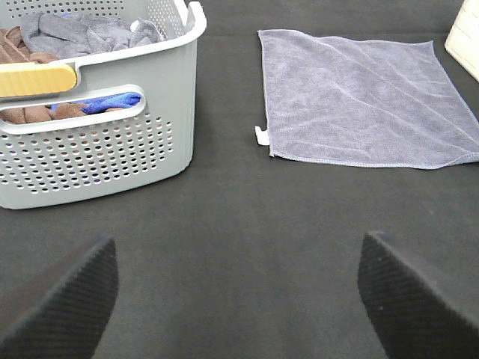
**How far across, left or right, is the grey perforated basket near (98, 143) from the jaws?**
Left by 13.1 cm.

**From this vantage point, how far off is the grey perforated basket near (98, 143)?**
35.8 cm.

